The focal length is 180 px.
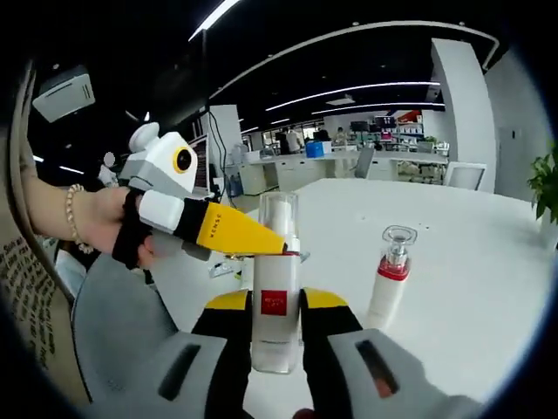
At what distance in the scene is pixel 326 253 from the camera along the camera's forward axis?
1.412 feet

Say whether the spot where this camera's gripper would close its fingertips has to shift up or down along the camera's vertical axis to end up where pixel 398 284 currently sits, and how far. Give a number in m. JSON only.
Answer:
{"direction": "down", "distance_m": 0.027}

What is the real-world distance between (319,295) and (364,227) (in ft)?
1.575

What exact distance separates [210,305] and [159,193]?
0.250 ft

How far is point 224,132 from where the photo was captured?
4431 mm

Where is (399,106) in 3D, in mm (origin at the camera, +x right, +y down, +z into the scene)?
(4022, -3352, 4312)

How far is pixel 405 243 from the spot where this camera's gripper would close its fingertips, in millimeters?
125

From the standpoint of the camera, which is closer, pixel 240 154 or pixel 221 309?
pixel 221 309

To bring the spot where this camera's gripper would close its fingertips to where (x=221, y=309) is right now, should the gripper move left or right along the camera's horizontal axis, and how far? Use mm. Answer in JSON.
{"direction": "left", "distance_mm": 40}

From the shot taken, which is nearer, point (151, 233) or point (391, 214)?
point (151, 233)

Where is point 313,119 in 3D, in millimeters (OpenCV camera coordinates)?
(1205, -2986, 5492)

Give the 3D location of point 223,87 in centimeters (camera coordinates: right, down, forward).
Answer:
(-122.7, -278.5, 341.0)

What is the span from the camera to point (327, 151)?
3.066 meters

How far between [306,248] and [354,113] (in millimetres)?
6210

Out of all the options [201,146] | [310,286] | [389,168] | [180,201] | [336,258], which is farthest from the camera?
[389,168]

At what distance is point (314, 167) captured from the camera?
2.745 meters

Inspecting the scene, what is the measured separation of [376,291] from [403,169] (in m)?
4.493

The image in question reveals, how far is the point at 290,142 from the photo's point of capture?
479.6 cm

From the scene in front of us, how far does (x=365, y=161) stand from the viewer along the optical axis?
6.286ft

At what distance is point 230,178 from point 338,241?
398.7 cm

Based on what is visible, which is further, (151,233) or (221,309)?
(151,233)

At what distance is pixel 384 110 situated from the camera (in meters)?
4.644

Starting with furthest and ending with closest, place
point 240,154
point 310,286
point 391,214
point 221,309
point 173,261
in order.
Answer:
point 240,154 → point 391,214 → point 173,261 → point 310,286 → point 221,309

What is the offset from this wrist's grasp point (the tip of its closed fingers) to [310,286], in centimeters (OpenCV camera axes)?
(5.5, 9.7, 20.5)

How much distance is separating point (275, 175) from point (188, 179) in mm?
3946

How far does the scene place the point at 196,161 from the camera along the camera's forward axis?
0.621 ft

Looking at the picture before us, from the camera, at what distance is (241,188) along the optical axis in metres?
4.182
